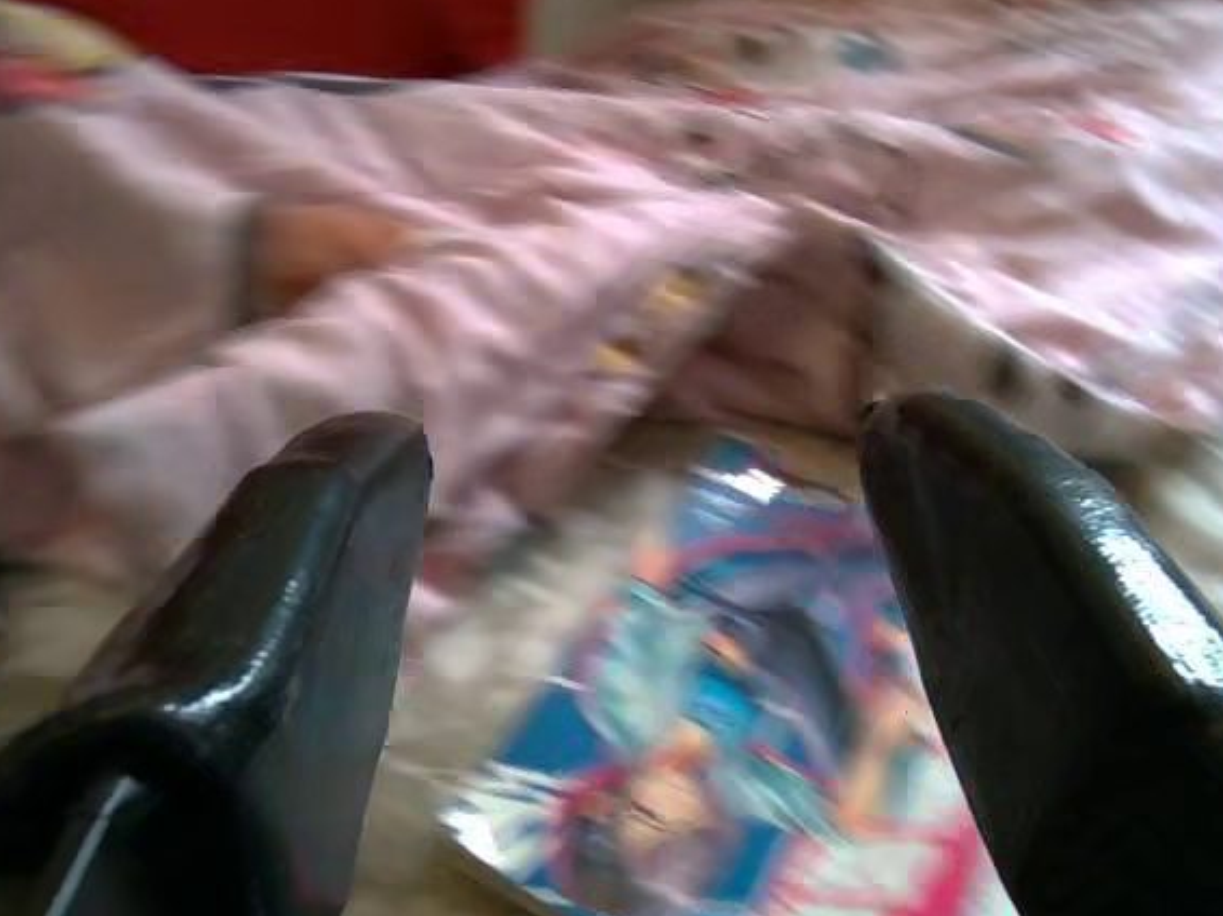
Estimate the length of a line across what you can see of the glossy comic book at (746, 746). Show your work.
Actual size: about 15.3 cm
Opposite edges: (586, 628), (963, 907)
Size in the image = sqrt((963 - 586)^2 + (907 - 628)^2) = 469 px
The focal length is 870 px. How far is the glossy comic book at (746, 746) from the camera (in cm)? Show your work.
Distance = focal length * actual size / size in the image = 870 * 15.3 / 469 = 28.4 cm
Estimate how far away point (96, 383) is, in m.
0.348
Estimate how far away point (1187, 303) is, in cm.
46.4
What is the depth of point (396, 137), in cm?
46.4
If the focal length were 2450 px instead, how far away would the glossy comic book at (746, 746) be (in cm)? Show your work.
Distance = focal length * actual size / size in the image = 2450 * 15.3 / 469 = 79.9 cm
